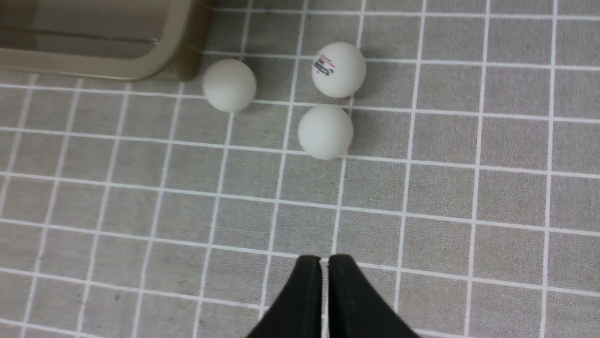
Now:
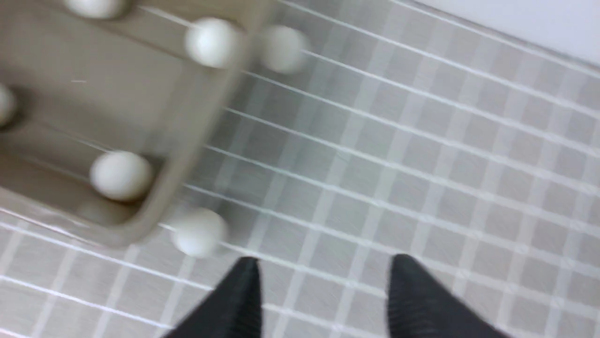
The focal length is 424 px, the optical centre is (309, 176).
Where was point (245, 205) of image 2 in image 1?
[272, 56]
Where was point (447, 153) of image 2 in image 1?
out of view
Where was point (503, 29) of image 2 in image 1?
out of view
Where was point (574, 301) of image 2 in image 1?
out of view
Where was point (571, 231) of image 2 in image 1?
out of view
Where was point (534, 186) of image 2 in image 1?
out of view
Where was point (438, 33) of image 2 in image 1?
out of view
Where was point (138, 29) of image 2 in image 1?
out of view
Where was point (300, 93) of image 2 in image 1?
out of view
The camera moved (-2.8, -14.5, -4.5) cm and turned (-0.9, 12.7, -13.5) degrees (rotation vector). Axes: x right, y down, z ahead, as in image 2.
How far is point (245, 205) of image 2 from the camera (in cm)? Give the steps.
Match in image 1: (272, 56)
Lens distortion: small
Without the rotation = (272, 56) rotated by (0.9, -12.7, 13.5) degrees = (206, 27)
Parallax in y = 27 - 205 = -178 px
Pixels from centre = 27 - 176 = -149 px
Depth = (focal length * move down - pixels from centre * move ahead) / parallax = (424 * (-14.5) - (-149) * (-4.5)) / (-178) = (-6148 - 670.5) / (-178) = -6818.5 / (-178) = 38.3 cm
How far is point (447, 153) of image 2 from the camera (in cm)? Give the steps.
Match in image 1: out of view, so can't triangulate
Depth by eye ≈ 40.8 cm
